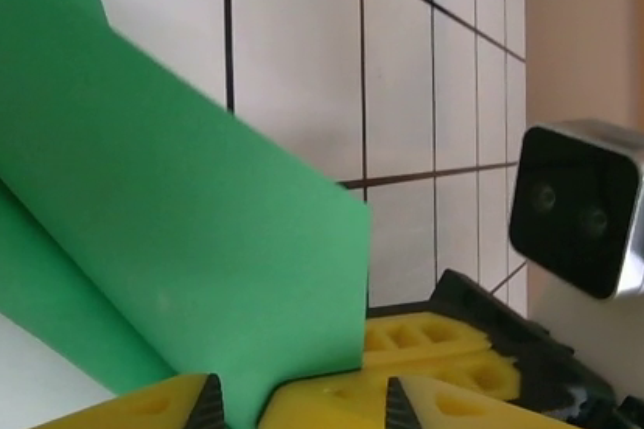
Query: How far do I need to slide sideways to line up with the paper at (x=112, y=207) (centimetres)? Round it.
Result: Left: 3 cm
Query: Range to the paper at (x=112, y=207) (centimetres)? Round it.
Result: 11 cm
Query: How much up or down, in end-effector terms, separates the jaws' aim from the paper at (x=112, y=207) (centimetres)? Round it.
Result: Up: 2 cm
